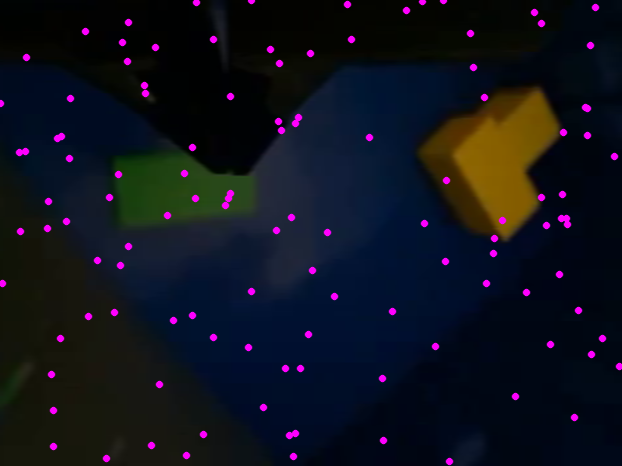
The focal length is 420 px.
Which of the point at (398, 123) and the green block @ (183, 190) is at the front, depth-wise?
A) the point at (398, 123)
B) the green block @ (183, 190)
B)
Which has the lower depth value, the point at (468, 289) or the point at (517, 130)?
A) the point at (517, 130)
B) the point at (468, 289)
A)
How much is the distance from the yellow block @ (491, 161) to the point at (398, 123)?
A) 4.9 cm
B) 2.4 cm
A)
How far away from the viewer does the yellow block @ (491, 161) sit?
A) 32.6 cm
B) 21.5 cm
B)
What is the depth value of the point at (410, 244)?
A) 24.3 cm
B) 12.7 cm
A)
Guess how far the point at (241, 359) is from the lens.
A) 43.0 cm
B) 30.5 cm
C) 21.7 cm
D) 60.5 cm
C)
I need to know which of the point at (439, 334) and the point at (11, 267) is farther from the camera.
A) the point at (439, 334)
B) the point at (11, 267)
A)
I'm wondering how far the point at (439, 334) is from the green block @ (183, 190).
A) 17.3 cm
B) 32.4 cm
A)
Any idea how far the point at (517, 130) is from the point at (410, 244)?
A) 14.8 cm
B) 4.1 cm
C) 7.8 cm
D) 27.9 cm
C)
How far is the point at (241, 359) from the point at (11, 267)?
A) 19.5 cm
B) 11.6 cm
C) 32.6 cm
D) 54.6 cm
B)
